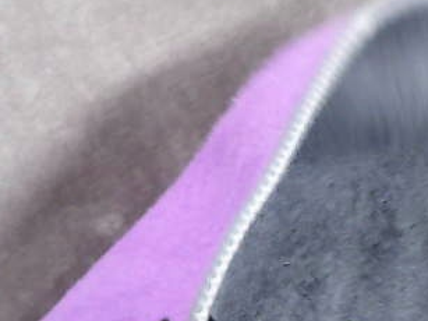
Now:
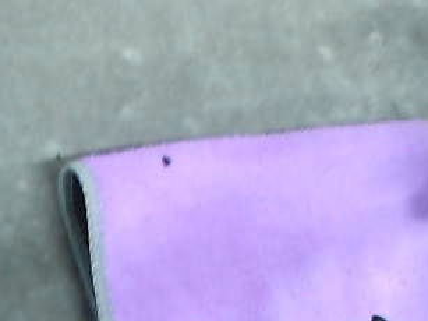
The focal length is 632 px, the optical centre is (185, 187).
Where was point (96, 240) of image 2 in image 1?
out of view
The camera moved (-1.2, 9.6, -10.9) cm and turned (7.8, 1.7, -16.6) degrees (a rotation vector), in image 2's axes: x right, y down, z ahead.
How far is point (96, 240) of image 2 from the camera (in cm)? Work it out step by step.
Same point in image 1: out of view, so can't triangulate
Estimated depth ≈ 25.4 cm
